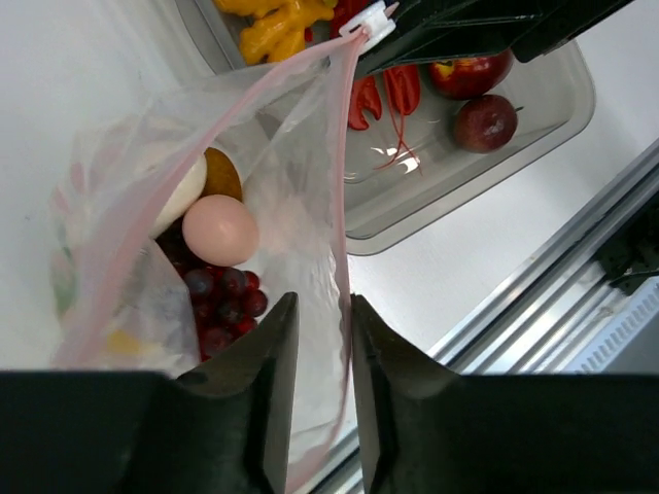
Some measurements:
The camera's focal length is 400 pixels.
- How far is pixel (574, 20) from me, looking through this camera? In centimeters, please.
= 14.3
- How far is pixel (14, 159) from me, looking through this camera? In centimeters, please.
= 34.4
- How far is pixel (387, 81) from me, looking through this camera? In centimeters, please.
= 40.8
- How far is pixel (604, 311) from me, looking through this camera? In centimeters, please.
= 48.5
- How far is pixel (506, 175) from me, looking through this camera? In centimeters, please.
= 35.8
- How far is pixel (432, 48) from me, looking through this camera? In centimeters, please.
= 16.1
